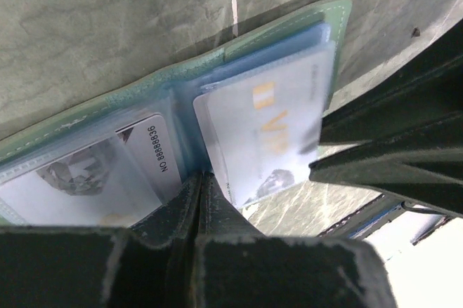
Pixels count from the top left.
<question>How far must the fingertips go to be at the pale whitish credit card at pixel (258, 114), in cm?</question>
<answer>4.3</answer>
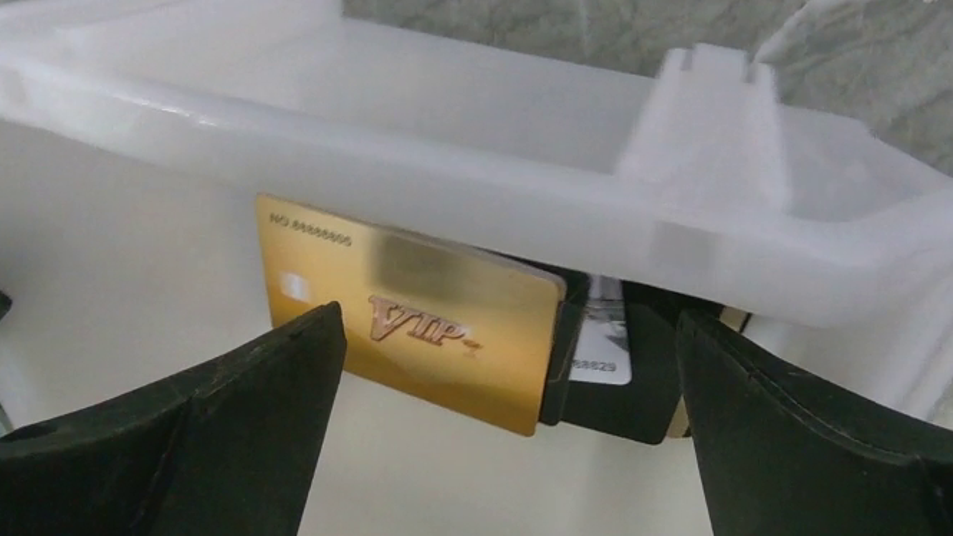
<question>How far must the fingertips go to be at the white bin at pixel (133, 102), in cm?</question>
<answer>8.7</answer>
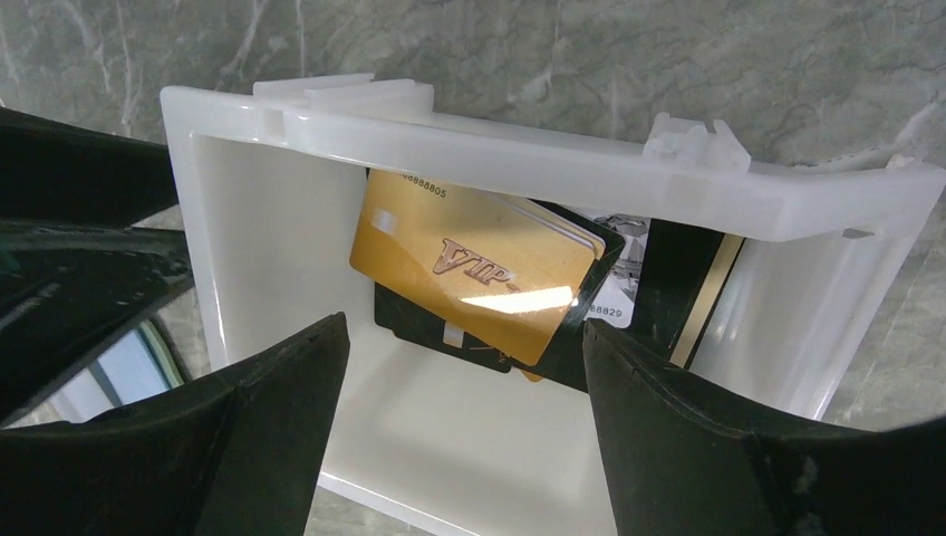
<question>How far must the fingertips go to be at the white bin at pixel (461, 452), in cm?</question>
<answer>6.3</answer>
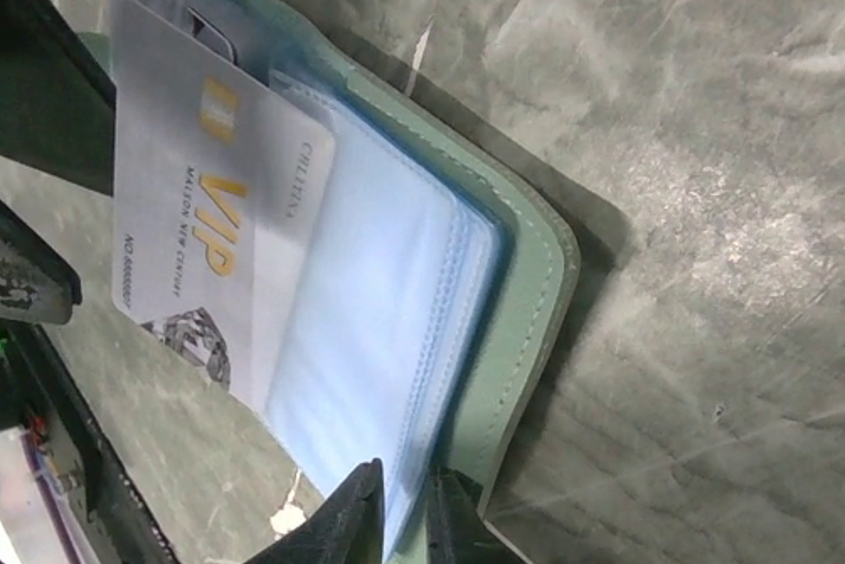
<question>How far must the fingertips go to be at the pale whitish card at pixel (221, 152), in cm?</question>
<answer>8.0</answer>
